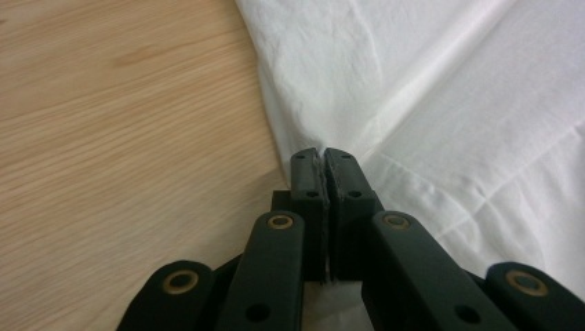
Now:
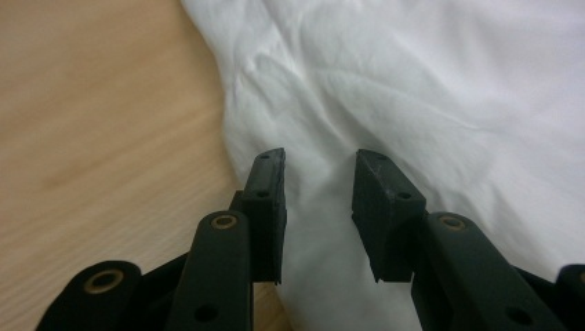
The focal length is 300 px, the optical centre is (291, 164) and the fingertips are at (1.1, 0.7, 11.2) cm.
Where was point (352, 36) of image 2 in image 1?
out of view
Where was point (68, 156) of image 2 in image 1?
[135, 43]
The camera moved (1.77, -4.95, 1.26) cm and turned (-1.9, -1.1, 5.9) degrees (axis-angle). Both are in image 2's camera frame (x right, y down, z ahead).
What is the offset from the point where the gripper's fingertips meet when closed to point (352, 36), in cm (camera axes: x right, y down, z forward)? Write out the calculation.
Match in image 1: out of view, so can't triangulate
Depth by eye ≈ 14.4 cm
Right of the camera = (x - centre x) × depth / focal length = (352 - 291) × 14.4 / 300 = 2.9 cm
Down from the camera = (y - centre y) × depth / focal length = (36 - 164) × 14.4 / 300 = -6.1 cm
From the fingertips = (right, down, depth) - fingertips = (2.9, -6.1, 14.4) - (1.1, 0.7, 11.2) = (1.8, -6.8, 3.2) cm
If I closed now, would that point be between the fingertips? no
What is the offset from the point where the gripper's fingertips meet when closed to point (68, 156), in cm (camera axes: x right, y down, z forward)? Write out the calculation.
Match in image 1: (135, 43)
Lens distortion: small
Without the rotation = (135, 43) rotated by (1.9, 1.1, -5.9) degrees = (128, 49)
Parallax in y = 49 - 156 = -107 px
Pixels from centre = 49 - 164 = -115 px
Depth = (focal length × move down - pixels from centre × move ahead) / parallax = (300 × (-4.95) - (-115) × 1.26) / (-107) = (-1485 - (-144.9)) / (-107) = -1340.1 / (-107) = 12.5 cm
Right of the camera = (x - centre x) × depth / focal length = (68 - 291) × 12.5 / 300 = -9.3 cm
Down from the camera = (y - centre y) × depth / focal length = (156 - 164) × 12.5 / 300 = -0.3 cm
From the fingertips = (right, down, depth) - fingertips = (-9.3, -0.3, 12.5) - (1.1, 0.7, 11.2) = (-10.4, -1.0, 1.3) cm
If I closed now, would that point be between the fingertips? no
